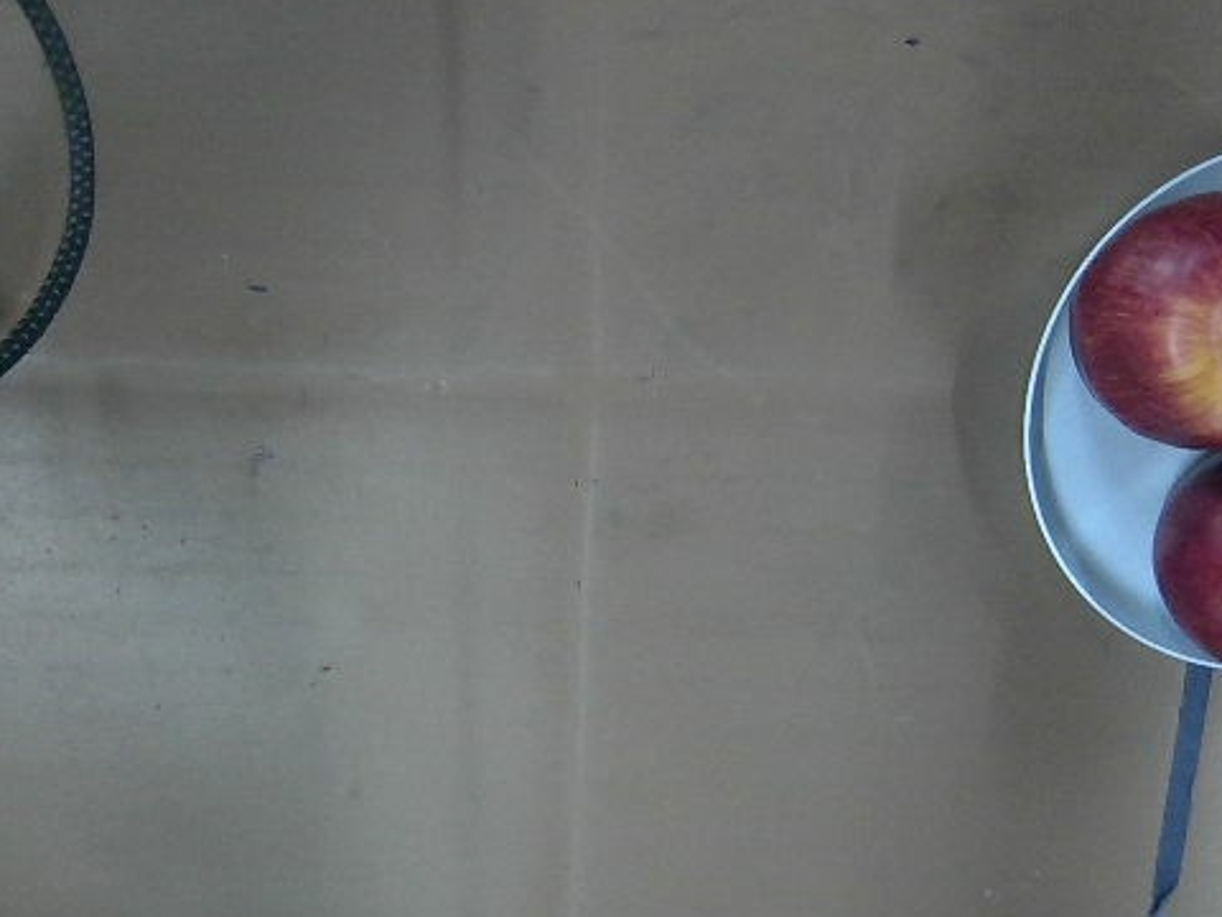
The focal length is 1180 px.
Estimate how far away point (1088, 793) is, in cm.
45.6
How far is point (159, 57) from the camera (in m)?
0.407
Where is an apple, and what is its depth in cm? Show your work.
Position in the image: (1207, 309)
Edges: (1205, 194), (1205, 447)
Size in pixels = 447 - 194 = 253 px
True size ≈ 7.7 cm
Depth = focal length * true size / size in pixels = 1180 * 7.7 / 253 = 35.9 cm
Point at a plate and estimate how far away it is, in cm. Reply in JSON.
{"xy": [1101, 482], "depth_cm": 42.1}
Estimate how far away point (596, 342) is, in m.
0.424
